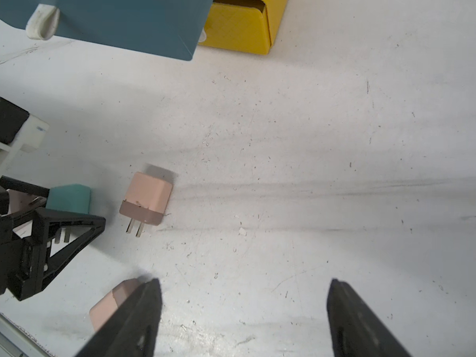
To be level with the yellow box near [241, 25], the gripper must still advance 0.262 m.
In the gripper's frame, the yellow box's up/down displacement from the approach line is 0.066 m up.
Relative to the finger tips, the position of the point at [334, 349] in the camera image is lower.
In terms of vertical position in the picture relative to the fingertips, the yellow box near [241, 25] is further up.
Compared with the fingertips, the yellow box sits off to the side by 0.006 m to the left.
